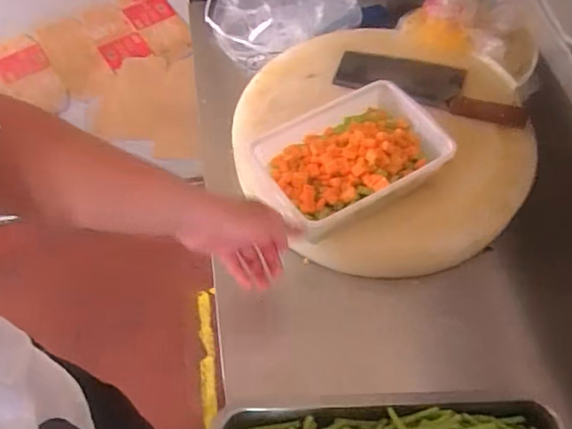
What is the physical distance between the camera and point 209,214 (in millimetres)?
572

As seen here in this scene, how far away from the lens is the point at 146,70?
7.101ft

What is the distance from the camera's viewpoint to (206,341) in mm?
1610

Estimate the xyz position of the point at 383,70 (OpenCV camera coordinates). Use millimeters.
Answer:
(165, -244, 902)

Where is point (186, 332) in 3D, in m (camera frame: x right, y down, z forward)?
(-0.298, 0.355, 1.599)

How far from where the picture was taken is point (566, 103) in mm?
888

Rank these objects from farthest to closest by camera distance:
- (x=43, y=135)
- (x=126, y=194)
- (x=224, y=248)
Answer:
(x=224, y=248) → (x=126, y=194) → (x=43, y=135)

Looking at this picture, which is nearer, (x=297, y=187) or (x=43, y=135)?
(x=43, y=135)

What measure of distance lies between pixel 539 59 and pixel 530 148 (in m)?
0.176

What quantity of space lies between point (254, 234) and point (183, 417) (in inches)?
40.69

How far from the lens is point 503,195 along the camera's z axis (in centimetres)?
77.0

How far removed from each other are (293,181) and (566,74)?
47.9 cm

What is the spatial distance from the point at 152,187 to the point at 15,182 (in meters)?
0.122

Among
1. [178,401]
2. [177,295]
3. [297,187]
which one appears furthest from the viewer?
[177,295]

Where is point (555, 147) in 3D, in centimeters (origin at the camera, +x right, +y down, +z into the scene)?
(48.2, -12.0, 95.2)

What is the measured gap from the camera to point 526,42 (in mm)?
901

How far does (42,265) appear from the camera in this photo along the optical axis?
5.222 ft

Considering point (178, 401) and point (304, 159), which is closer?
point (304, 159)

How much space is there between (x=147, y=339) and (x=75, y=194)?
1155 mm

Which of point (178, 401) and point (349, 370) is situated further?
point (178, 401)

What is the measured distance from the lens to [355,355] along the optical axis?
2.490 feet

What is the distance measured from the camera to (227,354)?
2.500 feet

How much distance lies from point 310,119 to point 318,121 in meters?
0.017
